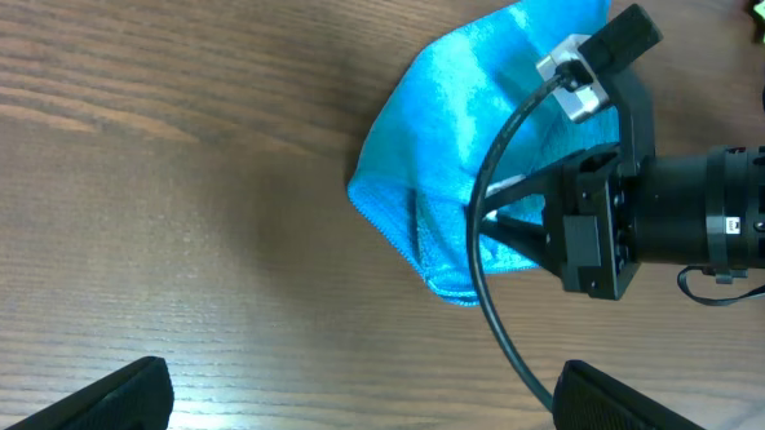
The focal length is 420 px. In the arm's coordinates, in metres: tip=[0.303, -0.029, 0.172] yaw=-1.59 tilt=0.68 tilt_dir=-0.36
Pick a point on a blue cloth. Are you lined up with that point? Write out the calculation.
Blue cloth: at (472, 76)
Spot straight below the gripper: (282, 334)
Error right in the image ≈ 0.133 m
Error up in the image ≈ 0.191 m
Image right, in the arm's axes = (cos(yaw), sin(yaw)) = (cos(-1.59), sin(-1.59)) = (-0.019, -1.000)
Image up, in the arm's axes = (-sin(yaw), cos(yaw)) = (1.000, -0.019)
Move = error right · image right + error up · image up = 0.133 · (-0.019, -1.000) + 0.191 · (1.000, -0.019) = (0.188, -0.137) m
Goal = tip + move = (0.303, -0.029) + (0.188, -0.137) = (0.491, -0.166) m
Length of the move = √(0.188² + (-0.137)²) = 0.233 m
Lined up (within 0.02 m)? 0.233 ≥ 0.02, so no
